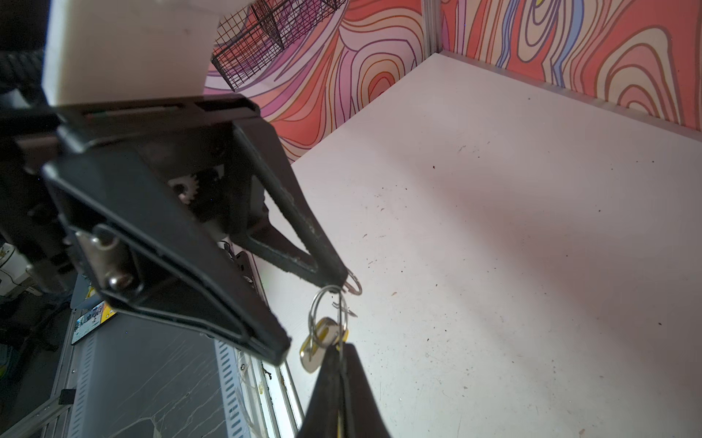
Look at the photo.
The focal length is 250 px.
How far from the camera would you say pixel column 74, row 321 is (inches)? 26.4 inches, roughly.
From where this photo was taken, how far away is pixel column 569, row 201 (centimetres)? About 38.7 centimetres.
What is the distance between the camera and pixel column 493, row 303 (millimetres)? It's roughly 357 millimetres from the lens.
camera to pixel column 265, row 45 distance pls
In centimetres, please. About 54.4 centimetres.
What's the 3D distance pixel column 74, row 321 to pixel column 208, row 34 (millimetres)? About 945 millimetres, straight-line.
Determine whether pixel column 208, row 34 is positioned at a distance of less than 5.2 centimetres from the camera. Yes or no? no
